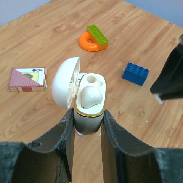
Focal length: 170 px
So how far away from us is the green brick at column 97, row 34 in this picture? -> 54.4 cm.
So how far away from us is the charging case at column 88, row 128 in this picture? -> 11.6 cm.
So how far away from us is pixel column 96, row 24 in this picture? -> 62.5 cm.
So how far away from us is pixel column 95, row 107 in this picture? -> 11.3 cm.
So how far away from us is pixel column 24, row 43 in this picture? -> 53.0 cm.
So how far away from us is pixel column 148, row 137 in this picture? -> 39.5 cm.
